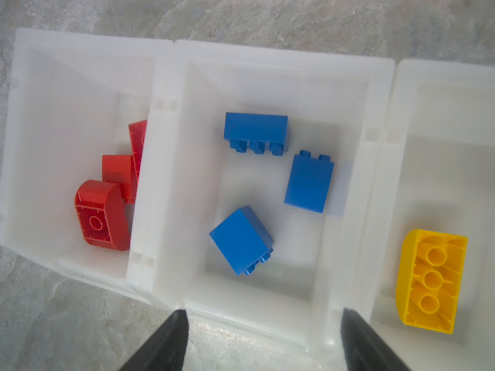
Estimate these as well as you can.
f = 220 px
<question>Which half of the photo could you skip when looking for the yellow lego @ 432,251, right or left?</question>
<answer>left</answer>
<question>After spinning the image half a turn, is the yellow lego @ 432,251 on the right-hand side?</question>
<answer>no</answer>
